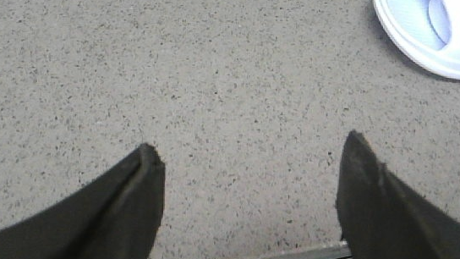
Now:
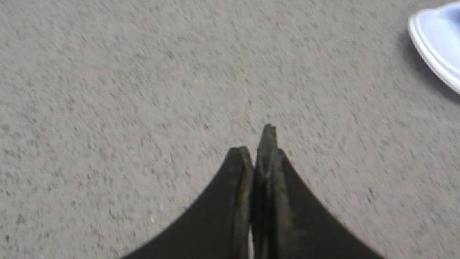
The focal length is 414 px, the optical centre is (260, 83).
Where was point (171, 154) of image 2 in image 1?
[138, 124]
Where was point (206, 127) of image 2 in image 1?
[174, 97]
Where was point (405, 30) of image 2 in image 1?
[370, 1]
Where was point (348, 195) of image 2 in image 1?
[310, 161]
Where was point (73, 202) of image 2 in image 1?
[43, 173]
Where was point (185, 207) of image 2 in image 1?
hidden
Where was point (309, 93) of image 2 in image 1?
[276, 63]
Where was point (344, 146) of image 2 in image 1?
[307, 115]
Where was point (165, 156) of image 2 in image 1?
[133, 126]
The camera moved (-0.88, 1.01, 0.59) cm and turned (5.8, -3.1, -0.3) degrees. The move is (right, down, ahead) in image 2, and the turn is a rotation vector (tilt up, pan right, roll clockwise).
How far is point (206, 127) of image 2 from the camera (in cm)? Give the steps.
Same point in image 1: (174, 97)
Lens distortion: small
With the camera's turn undone = (174, 97) rotated by (-5.8, 3.1, 0.3) degrees = (196, 139)
Parallax in y = 139 − 127 = 12 px
Pixels from centre = 139 − 83 = 56 px
Depth = (focal length × move down − pixels from centre × move ahead) ÷ parallax = (414 × 1.01 − 56 × 0.59) ÷ 12 = (418.14 − 33.04) ÷ 12 = 385.1 ÷ 12 = 32.1 cm
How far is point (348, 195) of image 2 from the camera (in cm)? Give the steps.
Same point in image 1: (310, 161)
Lens distortion: small
With the camera's turn undone = (310, 161) rotated by (-5.8, 3.1, 0.3) degrees = (334, 207)
Parallax in x = 334 − 348 = -14 px
Pixels from centre = 334 − 260 = 74 px
Depth = (focal length × move right − pixels from centre × move ahead) ÷ parallax = (414 × (-0.88) − 74 × 0.59) ÷ (-14) = (-364.32 − 43.66) ÷ (-14) = -407.98 ÷ (-14) = 29.1 cm
